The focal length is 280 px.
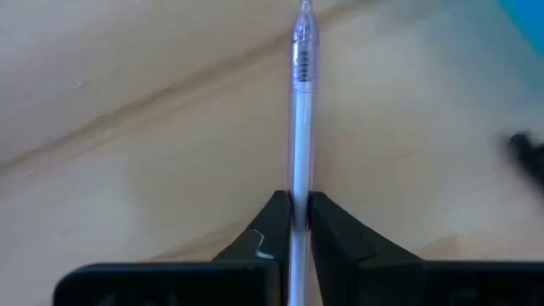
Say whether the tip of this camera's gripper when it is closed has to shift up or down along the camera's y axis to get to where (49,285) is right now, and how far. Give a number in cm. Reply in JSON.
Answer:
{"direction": "down", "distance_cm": 3.2}

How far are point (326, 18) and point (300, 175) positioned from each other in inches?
2.20

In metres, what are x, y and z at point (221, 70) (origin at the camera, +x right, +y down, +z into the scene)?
(-0.018, -0.030, 0.096)

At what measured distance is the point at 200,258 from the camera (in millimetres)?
109

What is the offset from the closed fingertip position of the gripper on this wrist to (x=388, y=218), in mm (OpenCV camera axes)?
(36, 6, 1)

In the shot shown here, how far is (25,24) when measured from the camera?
9.0 centimetres

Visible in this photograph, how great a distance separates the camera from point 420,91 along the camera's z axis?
0.333 ft

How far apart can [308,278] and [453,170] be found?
0.236 feet

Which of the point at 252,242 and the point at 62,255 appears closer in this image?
the point at 252,242

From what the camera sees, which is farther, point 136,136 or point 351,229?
point 136,136

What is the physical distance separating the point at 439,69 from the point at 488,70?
0.02 metres

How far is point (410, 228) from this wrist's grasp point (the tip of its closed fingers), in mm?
47

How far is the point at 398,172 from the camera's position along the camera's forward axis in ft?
0.35

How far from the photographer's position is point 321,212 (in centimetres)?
8.6

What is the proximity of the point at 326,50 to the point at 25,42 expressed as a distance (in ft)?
0.33

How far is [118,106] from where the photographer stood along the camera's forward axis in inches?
3.80

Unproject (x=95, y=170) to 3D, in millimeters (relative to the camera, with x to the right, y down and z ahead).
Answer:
(-66, 5, 100)

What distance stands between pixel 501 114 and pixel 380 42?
0.06m

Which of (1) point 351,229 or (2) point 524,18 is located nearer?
(1) point 351,229

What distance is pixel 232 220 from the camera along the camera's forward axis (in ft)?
0.35

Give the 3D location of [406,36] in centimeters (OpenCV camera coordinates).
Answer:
(4.7, -4.3, 9.7)

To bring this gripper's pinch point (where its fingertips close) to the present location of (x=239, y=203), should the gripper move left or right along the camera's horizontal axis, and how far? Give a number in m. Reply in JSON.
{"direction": "left", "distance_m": 0.024}

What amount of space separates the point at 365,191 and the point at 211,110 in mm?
66

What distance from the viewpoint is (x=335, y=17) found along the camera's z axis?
95mm

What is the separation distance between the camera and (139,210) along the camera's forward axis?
104 mm
